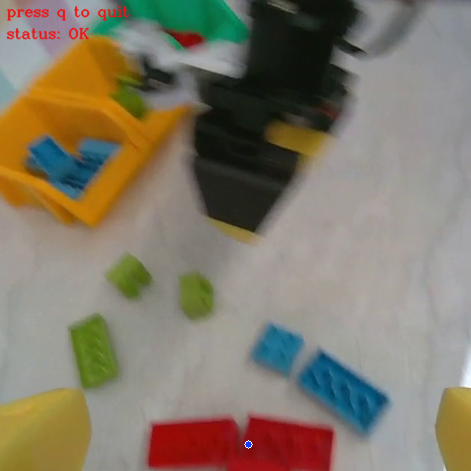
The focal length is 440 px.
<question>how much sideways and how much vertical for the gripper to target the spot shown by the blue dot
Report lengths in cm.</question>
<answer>Left by 0.8 cm, then down by 19.3 cm.</answer>
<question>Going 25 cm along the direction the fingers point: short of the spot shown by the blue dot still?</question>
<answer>No.</answer>
